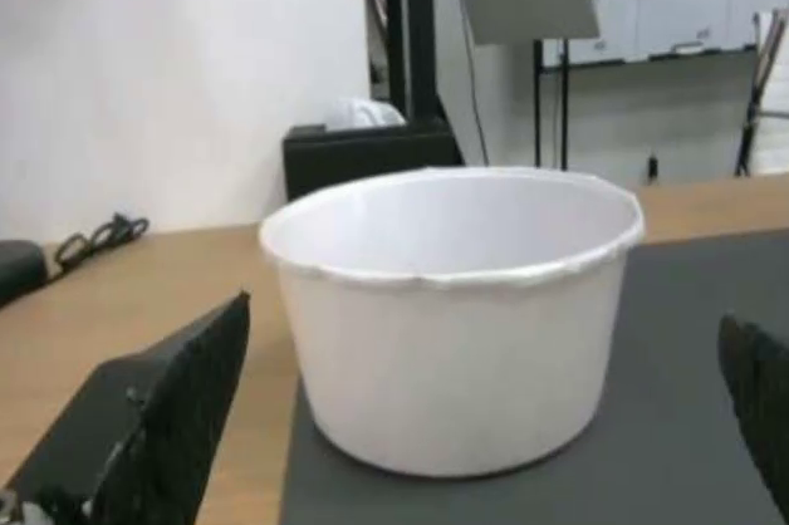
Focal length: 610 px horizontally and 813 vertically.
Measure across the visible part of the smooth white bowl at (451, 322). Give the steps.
Physical span ≈ 17.2 cm
Opposite edges: (291, 329), (614, 316)
Span in the image = √((614 - 291)² + (329 - 316)²) = 323 px
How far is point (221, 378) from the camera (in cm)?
11.4
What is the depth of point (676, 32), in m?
2.852
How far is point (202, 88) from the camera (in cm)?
76.6
